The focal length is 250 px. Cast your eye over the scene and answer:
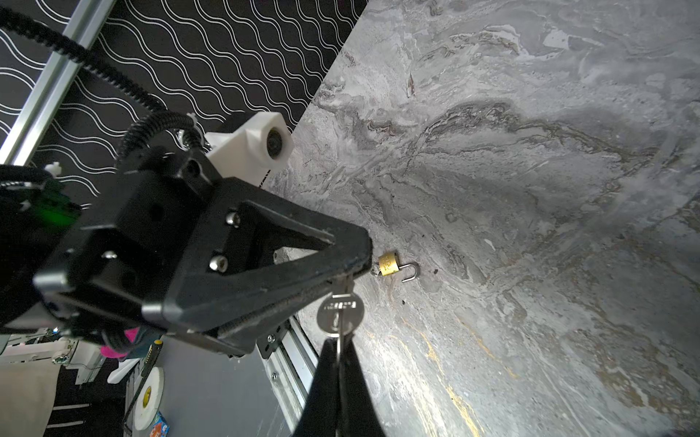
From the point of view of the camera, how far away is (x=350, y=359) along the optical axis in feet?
0.259

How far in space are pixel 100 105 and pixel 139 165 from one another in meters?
0.532

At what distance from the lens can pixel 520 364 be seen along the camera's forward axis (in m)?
0.214

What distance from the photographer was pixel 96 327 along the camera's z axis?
0.112 meters

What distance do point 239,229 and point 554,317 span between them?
10.39 inches

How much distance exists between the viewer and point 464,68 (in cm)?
36.1

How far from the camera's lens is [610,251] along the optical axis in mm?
203

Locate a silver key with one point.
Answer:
(341, 314)

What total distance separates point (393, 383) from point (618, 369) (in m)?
0.187

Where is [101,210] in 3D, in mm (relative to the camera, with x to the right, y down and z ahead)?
(-90, -1, 93)

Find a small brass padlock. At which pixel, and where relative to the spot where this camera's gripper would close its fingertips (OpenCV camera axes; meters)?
[390, 263], offset (0.069, 0.011, 0.221)

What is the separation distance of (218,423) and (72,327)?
0.430m

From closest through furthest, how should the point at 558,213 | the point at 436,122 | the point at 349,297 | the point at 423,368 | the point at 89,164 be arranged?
the point at 349,297
the point at 558,213
the point at 423,368
the point at 436,122
the point at 89,164

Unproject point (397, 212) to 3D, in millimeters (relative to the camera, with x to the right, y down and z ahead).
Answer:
(85, -1, 348)

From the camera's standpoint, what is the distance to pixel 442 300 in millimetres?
271

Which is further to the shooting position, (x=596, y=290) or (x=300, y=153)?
(x=300, y=153)

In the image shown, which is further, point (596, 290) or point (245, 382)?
point (245, 382)

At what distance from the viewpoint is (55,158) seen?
17.61 inches

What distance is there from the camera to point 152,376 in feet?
2.007
